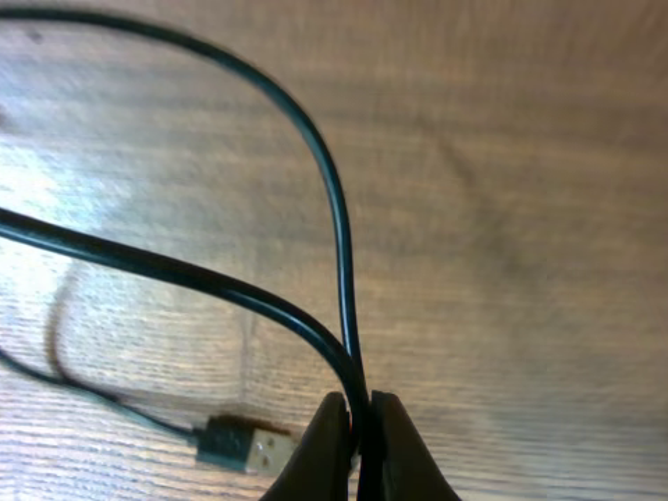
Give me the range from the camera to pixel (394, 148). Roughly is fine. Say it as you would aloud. fifteen centimetres
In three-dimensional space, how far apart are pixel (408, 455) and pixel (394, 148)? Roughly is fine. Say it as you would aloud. eleven centimetres
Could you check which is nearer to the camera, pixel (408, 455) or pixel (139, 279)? pixel (408, 455)
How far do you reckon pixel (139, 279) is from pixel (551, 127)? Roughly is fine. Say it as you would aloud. fifteen centimetres
